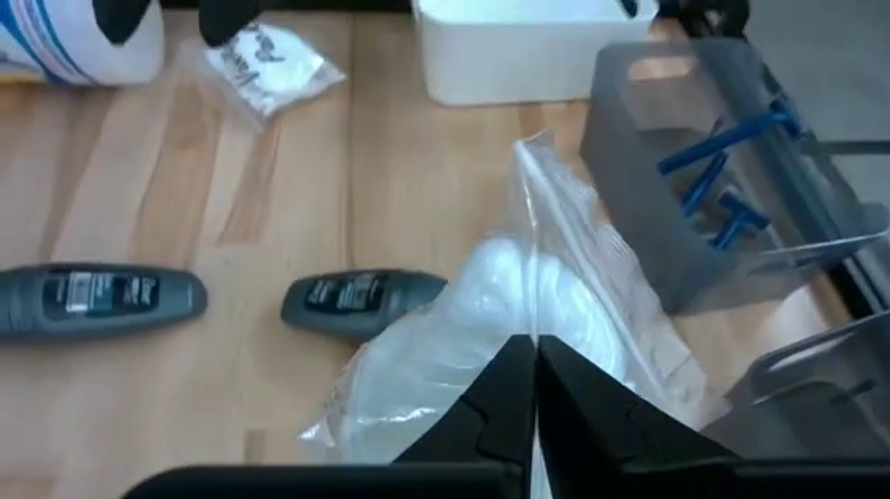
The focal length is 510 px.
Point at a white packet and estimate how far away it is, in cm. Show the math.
Position in the image: (268, 72)
Endpoints: (229, 104), (289, 30)
Apparent span = sqrt((289 - 229)^2 + (104 - 30)^2) = 95 px
Physical span ≈ 7.8 cm
Distance from the camera = focal length * physical span / apparent span = 510 * 7.8 / 95 = 41.9 cm
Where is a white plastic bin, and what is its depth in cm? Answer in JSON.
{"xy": [509, 48], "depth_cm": 39.3}
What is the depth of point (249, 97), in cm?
39.1
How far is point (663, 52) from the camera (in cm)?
37.8
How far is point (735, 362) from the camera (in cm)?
33.0
